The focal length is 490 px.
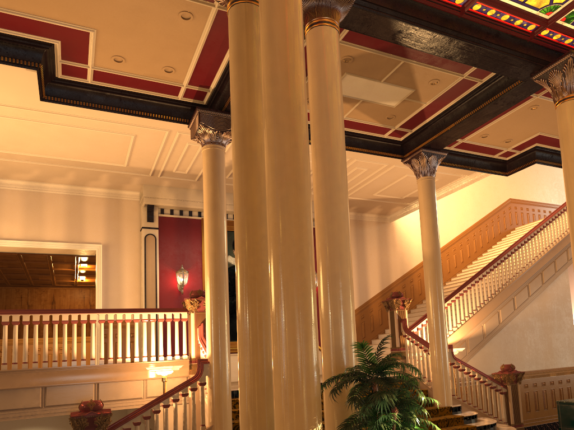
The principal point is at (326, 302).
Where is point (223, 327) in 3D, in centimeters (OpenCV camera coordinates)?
(-152, 39, 732)

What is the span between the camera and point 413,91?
7916 millimetres

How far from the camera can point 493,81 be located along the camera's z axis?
770 centimetres

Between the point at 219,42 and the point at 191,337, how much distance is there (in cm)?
455

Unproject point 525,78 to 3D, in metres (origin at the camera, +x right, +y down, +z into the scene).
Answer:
(2.91, -3.31, 7.20)

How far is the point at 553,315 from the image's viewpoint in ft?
42.1

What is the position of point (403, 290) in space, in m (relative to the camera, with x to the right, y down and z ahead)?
(2.45, -0.36, 15.35)

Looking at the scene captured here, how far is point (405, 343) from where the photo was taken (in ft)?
33.7

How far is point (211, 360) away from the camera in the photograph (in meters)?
7.23

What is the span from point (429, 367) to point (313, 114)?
6100 mm

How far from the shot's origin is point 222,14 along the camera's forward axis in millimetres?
5919

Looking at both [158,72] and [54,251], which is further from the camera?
[54,251]

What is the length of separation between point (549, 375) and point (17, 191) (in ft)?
44.2

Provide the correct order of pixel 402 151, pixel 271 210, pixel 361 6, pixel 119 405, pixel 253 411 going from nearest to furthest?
pixel 271 210 < pixel 253 411 < pixel 361 6 < pixel 119 405 < pixel 402 151

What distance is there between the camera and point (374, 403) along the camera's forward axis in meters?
3.75

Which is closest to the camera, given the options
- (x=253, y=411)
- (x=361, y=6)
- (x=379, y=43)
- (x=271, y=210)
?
(x=271, y=210)

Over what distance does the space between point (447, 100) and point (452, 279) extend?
871cm

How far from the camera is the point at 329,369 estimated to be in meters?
4.58

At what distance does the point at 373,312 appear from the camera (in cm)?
1474

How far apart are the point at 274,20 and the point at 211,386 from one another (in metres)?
5.01

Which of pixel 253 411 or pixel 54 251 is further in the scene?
pixel 54 251

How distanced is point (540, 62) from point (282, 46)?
485 cm

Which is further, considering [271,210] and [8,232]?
[8,232]
